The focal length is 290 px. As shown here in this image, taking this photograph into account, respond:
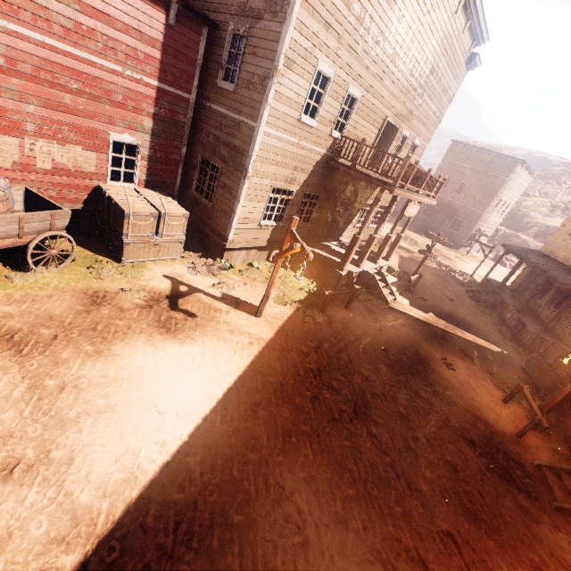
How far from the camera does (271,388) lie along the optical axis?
6.86 meters

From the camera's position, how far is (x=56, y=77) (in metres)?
7.17

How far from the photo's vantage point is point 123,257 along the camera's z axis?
8.80m

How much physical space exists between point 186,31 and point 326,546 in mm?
12894

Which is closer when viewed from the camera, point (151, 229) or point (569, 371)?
point (151, 229)

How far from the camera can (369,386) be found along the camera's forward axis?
818 centimetres

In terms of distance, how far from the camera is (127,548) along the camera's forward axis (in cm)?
375

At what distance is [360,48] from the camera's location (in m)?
9.77

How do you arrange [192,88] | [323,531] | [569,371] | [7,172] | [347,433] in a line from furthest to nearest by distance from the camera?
[569,371] → [192,88] → [7,172] → [347,433] → [323,531]

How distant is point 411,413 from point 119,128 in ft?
39.1

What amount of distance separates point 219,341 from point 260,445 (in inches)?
114

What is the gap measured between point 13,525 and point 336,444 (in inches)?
205

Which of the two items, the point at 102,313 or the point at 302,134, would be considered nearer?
the point at 102,313

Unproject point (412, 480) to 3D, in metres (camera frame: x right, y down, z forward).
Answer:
(2.72, 4.17, 6.10)

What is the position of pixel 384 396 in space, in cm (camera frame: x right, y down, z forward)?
(278, 313, 804)

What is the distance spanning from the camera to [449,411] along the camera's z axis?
27.8 ft

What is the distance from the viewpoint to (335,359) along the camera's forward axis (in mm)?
8672

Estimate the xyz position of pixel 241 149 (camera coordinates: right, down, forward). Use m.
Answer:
(-1.45, -4.45, 9.34)

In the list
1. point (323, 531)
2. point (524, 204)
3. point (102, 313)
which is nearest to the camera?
point (323, 531)

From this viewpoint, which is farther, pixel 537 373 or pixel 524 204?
pixel 524 204

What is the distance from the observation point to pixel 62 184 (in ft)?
27.8

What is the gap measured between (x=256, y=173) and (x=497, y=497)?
10832mm

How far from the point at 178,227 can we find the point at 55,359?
17.8 feet
